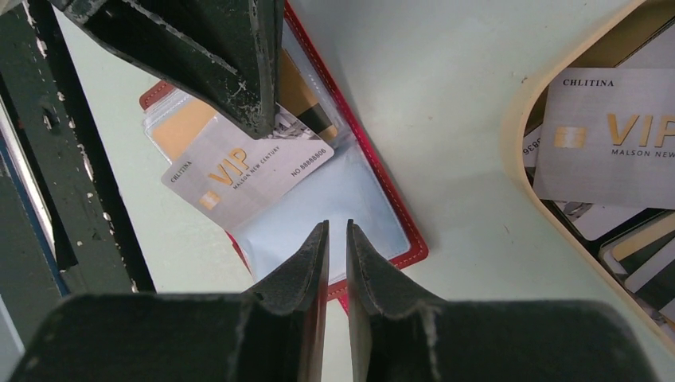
[request] How far away along the pointing direction is the pale VIP card @ (606, 159) from the gripper fingertips (mm)? No need to be exact. Reply in plain English.
[reply] Close to 15 mm.
[request] In the left-right direction, how far is the pale VIP card @ (606, 159) from the fingers (mm)? No need to be exact. Reply in plain English.
[reply] Roughly 109 mm right for the pale VIP card @ (606, 159).
[request] State whether the red card holder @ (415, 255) appears left or right of the gripper. Reply in plain English.
[reply] Right!
[request] From the fingertips, how far forward (along the gripper axis) is the red card holder (mm)? No need to be exact. Reply in plain English.
[reply] Approx. 10 mm.
